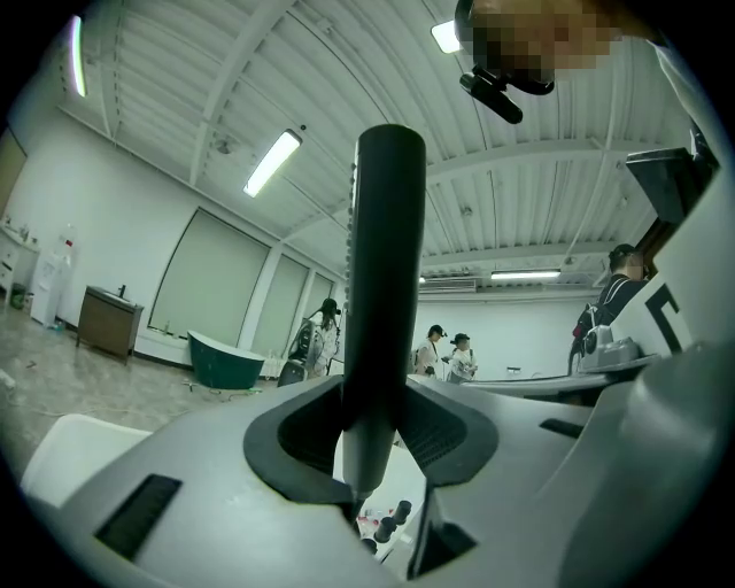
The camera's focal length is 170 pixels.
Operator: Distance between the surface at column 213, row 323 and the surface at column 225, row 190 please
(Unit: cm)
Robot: approximately 294.6 cm
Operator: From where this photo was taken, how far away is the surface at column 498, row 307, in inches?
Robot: approximately 177.1 in
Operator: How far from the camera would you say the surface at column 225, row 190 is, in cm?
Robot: approximately 278.0 cm
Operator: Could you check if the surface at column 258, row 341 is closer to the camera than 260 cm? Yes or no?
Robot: no
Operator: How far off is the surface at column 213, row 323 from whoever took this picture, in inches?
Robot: approximately 122.7 in
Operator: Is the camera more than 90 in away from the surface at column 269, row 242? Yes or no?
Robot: yes
